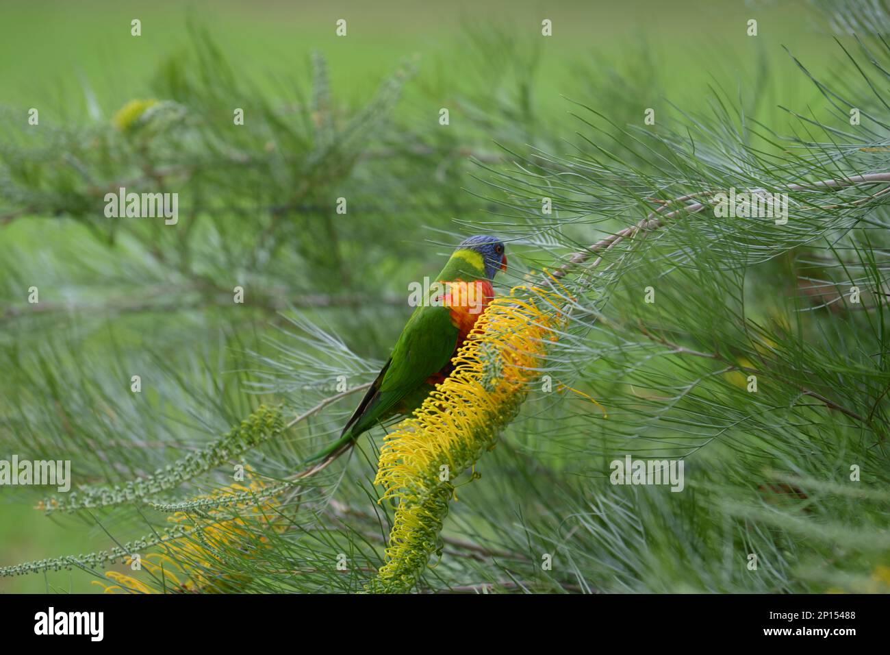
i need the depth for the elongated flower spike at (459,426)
86.6 centimetres
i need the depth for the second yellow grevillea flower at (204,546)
93.3 centimetres
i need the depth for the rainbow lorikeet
99.4 centimetres
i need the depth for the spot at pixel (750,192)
85.9 centimetres
